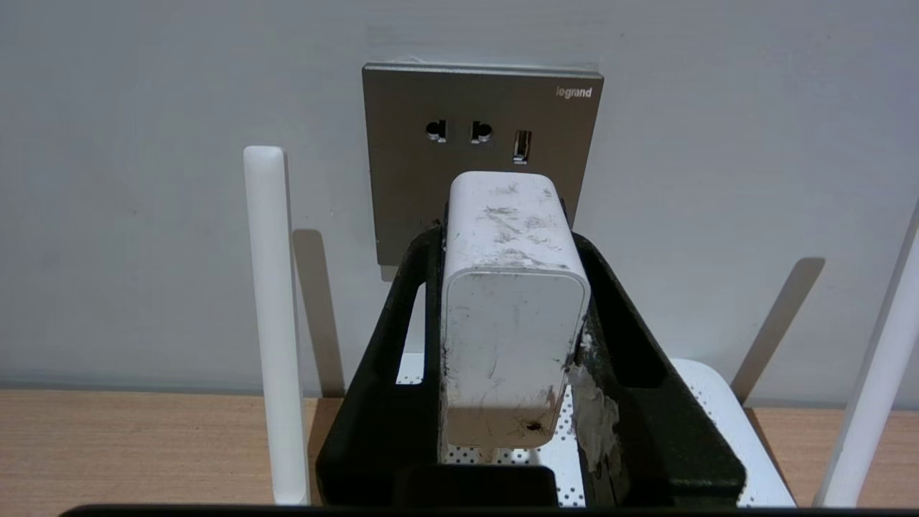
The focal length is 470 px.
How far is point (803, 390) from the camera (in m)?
0.28
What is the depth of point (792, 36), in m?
0.16
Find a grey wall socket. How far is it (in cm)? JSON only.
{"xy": [402, 194], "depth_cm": 18.8}
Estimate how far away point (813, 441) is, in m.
0.27
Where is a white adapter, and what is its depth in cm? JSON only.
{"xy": [512, 301], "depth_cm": 9.5}
